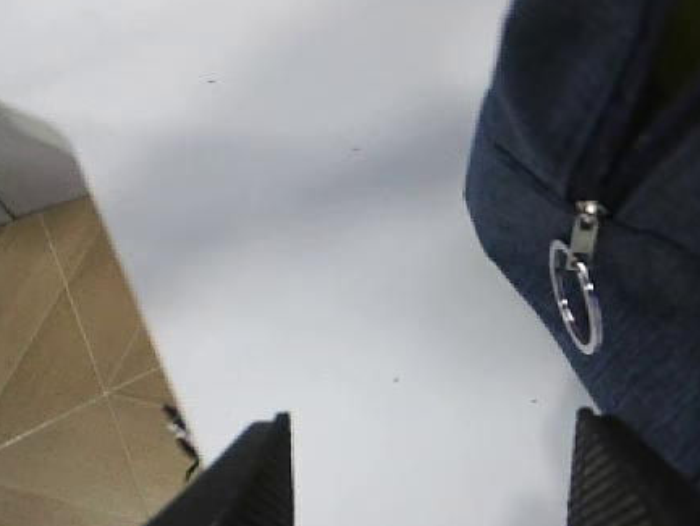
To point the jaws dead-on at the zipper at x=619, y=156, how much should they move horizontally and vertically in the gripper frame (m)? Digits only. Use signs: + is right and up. [+0.040, +0.034]
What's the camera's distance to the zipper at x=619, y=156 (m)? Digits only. 0.159
